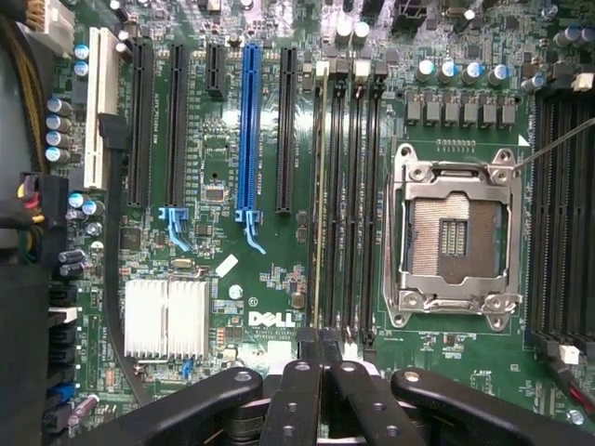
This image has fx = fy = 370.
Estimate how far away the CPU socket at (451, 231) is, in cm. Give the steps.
True span ≈ 8.3 cm
Edge pixels: (450, 313), (453, 163)
Span in pixels = √((453 - 450)² + (313 - 163)²) = 150 px
Depth = focal length × true span / span in pixels = 370 × 8.3 / 150 = 20.5 cm
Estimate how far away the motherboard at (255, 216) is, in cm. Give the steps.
True span ≈ 27.0 cm
Edge pixels: (67, 216), (554, 216)
Span in pixels = 554 - 67 = 487 px
Depth = focal length × true span / span in pixels = 370 × 27.0 / 487 = 20.5 cm
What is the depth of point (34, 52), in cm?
19.3
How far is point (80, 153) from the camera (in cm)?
20.9
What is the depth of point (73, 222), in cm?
20.9
